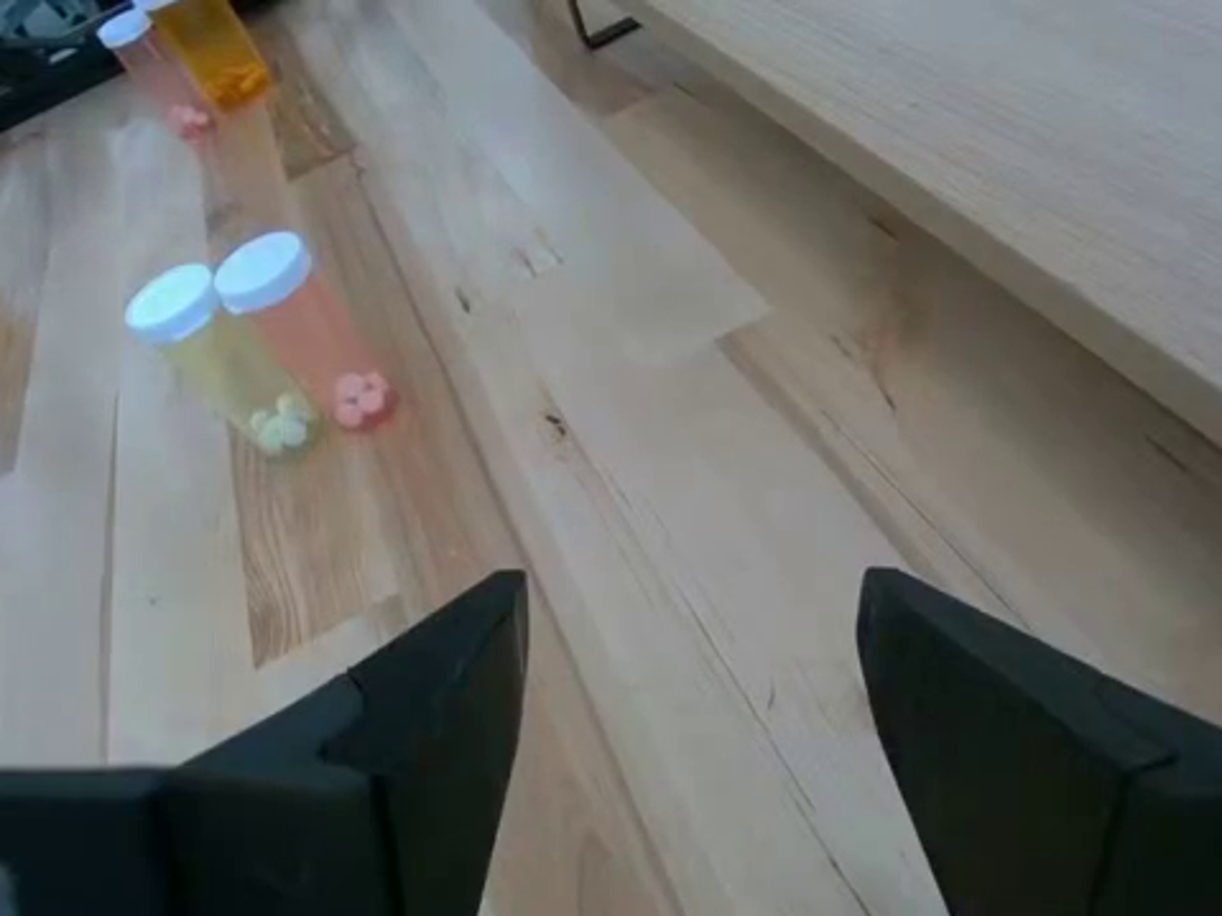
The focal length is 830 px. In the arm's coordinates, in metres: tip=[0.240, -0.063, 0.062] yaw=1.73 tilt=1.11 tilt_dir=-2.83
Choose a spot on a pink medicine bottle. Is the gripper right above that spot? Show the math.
Pink medicine bottle: at (269, 284)
Going straight down, the gripper lands at: (786, 797)
Error right in the image ~ -0.115 m
Error up in the image ~ 0.125 m
Image right, in the arm's axes = (cos(yaw), sin(yaw)) = (cos(1.73), sin(1.73)) = (-0.159, 0.987)
Image up, in the arm's axes = (-sin(yaw), cos(yaw)) = (-0.987, -0.159)
Move = error right * image right + error up * image up = -0.115 * (-0.159, 0.987) + 0.125 * (-0.987, -0.159) = (-0.105, -0.133) m
Goal = tip + move = (0.240, -0.063) + (-0.105, -0.133) = (0.135, -0.196) m
Length of the move = sqrt((-0.105)**2 + (-0.133)**2) = 0.169 m
Lined up (within 0.02 m)? 0.169 >= 0.02, so no
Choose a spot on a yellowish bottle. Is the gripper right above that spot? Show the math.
Yellowish bottle: at (207, 340)
Going straight down, the gripper lands at: (786, 797)
Error right in the image ~ -0.142 m
Error up in the image ~ 0.124 m
Image right, in the arm's axes = (cos(yaw), sin(yaw)) = (cos(1.73), sin(1.73)) = (-0.159, 0.987)
Image up, in the arm's axes = (-sin(yaw), cos(yaw)) = (-0.987, -0.159)
Move = error right * image right + error up * image up = -0.142 * (-0.159, 0.987) + 0.124 * (-0.987, -0.159) = (-0.100, -0.160) m
Goal = tip + move = (0.240, -0.063) + (-0.100, -0.160) = (0.140, -0.223) m
Length of the move = sqrt((-0.100)**2 + (-0.160)**2) = 0.189 m
Lined up (within 0.02 m)? 0.189 >= 0.02, so no
